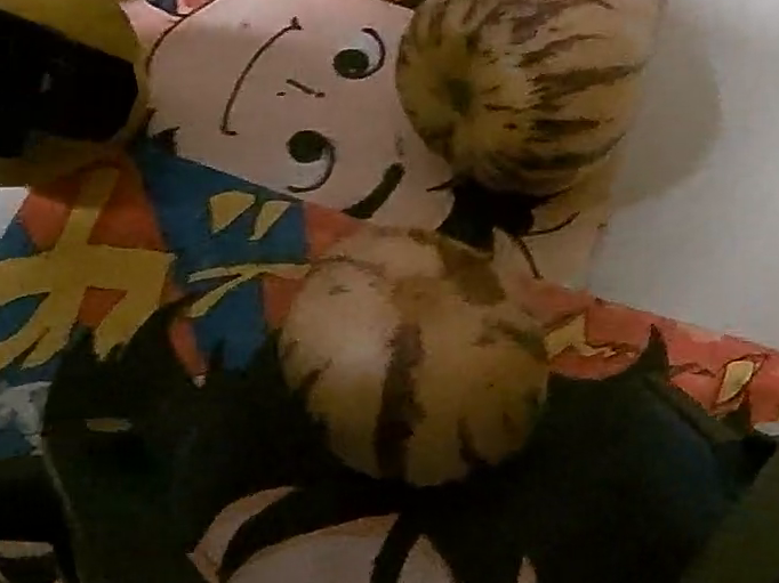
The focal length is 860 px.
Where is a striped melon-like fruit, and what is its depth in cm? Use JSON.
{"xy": [416, 357], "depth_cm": 14.0}
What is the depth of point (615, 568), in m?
0.159
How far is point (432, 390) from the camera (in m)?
0.140
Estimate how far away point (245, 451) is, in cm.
17.3
